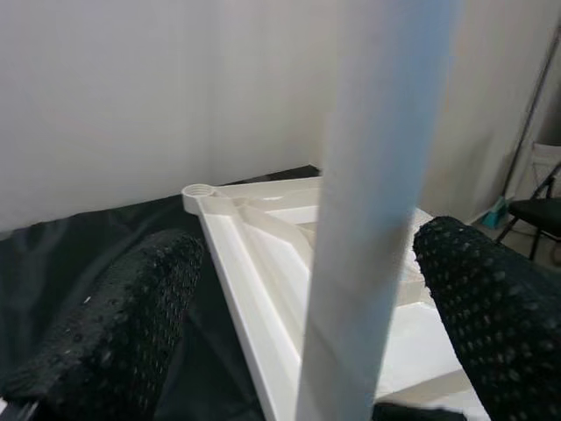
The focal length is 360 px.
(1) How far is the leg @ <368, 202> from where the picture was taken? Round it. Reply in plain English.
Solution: The z-distance from the camera to the leg @ <368, 202> is 10 cm.
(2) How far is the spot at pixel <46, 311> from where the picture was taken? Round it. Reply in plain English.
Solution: The z-distance from the camera to the spot at pixel <46, 311> is 39 cm.
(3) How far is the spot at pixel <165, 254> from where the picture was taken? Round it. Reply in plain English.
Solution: The z-distance from the camera to the spot at pixel <165, 254> is 8 cm.
